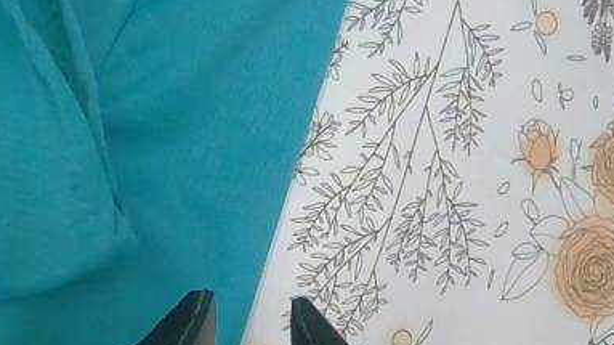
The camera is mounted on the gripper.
| the teal cloth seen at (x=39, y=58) sideways correction | 5.5cm left |
| the teal cloth depth | 16.4cm |
